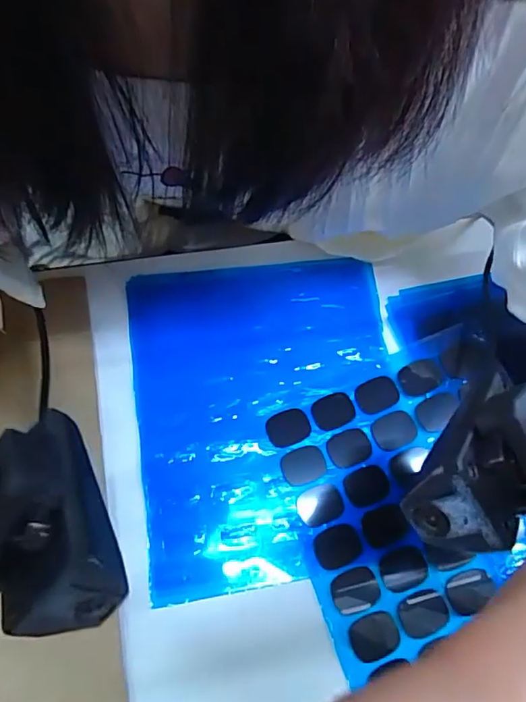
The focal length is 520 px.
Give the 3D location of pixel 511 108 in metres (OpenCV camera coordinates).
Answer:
(0.092, -0.090, 0.191)

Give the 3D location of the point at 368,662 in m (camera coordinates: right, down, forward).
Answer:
(0.052, 0.152, 0.253)

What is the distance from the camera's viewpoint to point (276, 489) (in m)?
0.279

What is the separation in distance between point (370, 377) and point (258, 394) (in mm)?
68

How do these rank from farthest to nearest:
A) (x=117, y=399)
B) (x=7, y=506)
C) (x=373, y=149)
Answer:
(x=117, y=399) > (x=373, y=149) > (x=7, y=506)

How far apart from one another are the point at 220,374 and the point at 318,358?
0.195 ft

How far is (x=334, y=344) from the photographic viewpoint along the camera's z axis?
1.036 feet

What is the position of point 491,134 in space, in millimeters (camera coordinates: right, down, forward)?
(90, -85, 203)

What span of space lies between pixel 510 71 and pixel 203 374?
206 millimetres

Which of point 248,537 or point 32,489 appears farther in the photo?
point 248,537

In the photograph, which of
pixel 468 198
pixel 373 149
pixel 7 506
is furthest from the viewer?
pixel 468 198

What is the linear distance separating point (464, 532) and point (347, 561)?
0.406 feet

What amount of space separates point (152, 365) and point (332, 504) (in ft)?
0.421

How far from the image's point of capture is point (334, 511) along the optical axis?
10.96 inches

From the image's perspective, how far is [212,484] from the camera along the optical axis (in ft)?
0.908

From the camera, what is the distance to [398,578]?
26.9 centimetres

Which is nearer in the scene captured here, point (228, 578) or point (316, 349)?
point (228, 578)

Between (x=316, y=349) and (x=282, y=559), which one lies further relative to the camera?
(x=316, y=349)

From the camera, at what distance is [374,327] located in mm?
322

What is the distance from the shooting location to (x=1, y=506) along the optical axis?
14.4cm

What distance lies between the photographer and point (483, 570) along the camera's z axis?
26.8cm

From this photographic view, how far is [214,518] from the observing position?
27.0 cm

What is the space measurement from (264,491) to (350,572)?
0.060m
